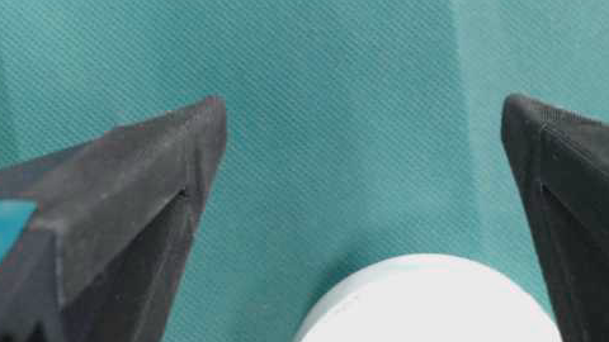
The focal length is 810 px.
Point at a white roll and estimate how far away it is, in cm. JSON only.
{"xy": [411, 304], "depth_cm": 19.2}
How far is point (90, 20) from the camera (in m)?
0.207
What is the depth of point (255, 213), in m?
0.208
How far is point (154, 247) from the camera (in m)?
0.136
